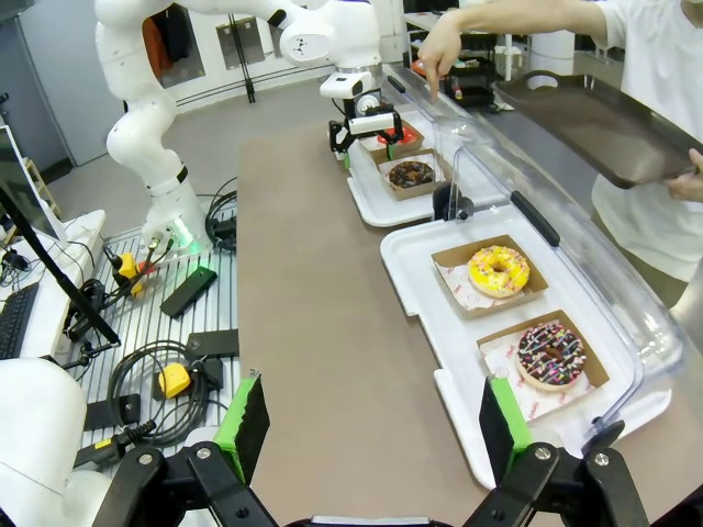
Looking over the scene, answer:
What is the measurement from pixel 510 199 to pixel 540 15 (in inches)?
14.67

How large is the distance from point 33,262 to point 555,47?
3733 mm

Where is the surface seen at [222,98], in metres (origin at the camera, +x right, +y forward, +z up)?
(-1.490, 4.092, 1.995)

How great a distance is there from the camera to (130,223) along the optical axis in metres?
2.447

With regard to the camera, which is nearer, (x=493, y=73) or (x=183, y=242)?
(x=183, y=242)

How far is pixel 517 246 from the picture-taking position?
616 millimetres

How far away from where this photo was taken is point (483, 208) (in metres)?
0.717

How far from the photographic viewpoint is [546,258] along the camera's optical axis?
24.44 inches

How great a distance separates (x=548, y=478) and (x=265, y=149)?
1084 mm

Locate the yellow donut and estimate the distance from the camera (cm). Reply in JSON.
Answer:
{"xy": [497, 271], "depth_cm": 59.5}

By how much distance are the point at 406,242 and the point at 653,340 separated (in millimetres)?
440

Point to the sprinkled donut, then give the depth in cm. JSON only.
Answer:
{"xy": [549, 354], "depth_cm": 46.1}

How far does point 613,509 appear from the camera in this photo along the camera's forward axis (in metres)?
0.064

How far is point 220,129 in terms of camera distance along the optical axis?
136.04 inches

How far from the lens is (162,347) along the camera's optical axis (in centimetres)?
74.8

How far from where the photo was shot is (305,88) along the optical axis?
390.2 cm

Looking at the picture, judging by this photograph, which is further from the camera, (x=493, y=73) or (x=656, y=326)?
(x=493, y=73)

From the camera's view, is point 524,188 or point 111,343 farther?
point 111,343

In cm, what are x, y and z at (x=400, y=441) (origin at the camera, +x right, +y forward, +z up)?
(5.8, 45.4, -20.7)
